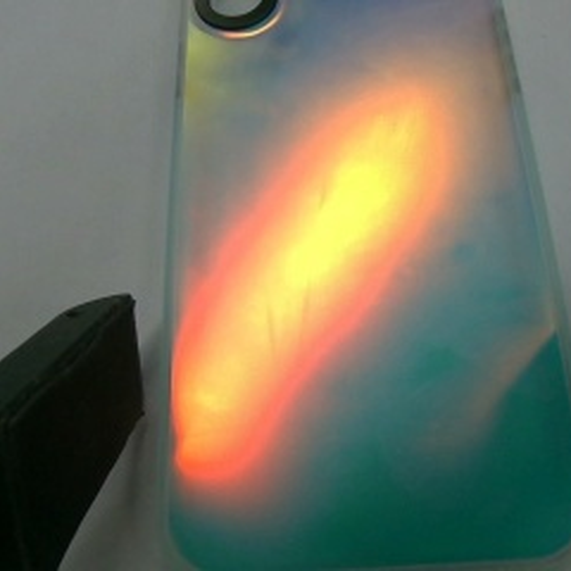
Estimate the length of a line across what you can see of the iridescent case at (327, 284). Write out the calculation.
True size ≈ 7.6 cm
Edge pixels: (170, 284), (555, 284)
Size in pixels = 555 - 170 = 385 px
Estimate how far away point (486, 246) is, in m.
0.10
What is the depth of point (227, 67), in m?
0.12
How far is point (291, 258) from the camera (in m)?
0.10
